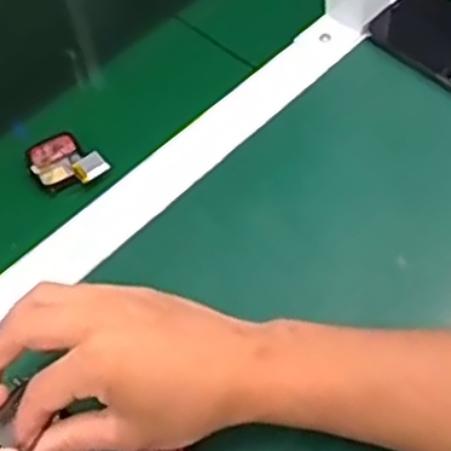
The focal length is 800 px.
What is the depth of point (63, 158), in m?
0.57
